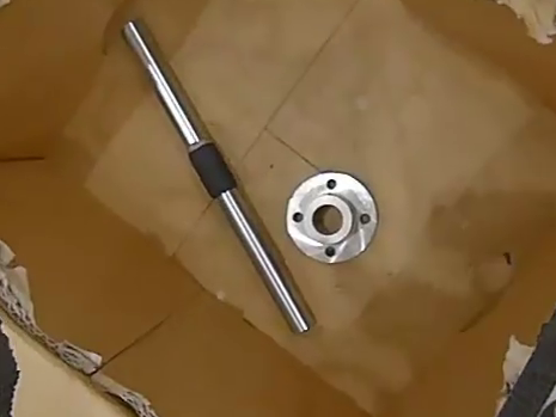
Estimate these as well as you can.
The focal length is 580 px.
I need the actual distance from the rod near [215, 177] to the round disc near [329, 220], not the on-screen one. (in inches) Leave out the unit.
Answer:
3.1
How wide is the round disc, so I know how far to open the claw (inches)? Leave out the unit.
Answer:
2.3
